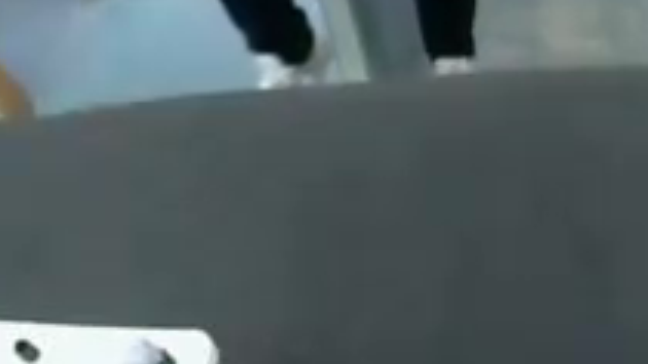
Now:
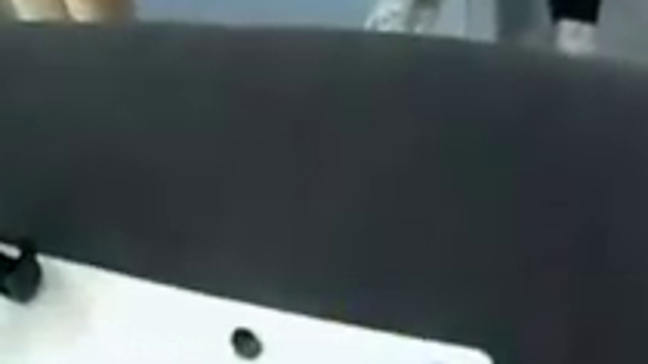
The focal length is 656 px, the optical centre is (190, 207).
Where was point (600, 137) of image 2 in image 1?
[332, 149]
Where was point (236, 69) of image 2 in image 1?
[48, 149]
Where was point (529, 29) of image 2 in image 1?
[406, 71]
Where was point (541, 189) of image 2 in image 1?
[274, 202]
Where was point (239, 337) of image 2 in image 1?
[26, 350]
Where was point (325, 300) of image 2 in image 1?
[96, 316]
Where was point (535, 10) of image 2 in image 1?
[413, 56]
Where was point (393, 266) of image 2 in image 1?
[148, 283]
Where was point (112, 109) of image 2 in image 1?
out of view
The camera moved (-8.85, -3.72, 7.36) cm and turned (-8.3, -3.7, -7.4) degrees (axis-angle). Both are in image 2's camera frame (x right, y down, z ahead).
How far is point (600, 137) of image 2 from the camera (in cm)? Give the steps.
Match in image 1: (332, 149)
Lens distortion: too large to triangulate
Depth ≈ 26.7 cm
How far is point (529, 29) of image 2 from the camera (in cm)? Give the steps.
Match in image 1: (406, 71)
Lens distortion: too large to triangulate
Depth ≈ 116.2 cm
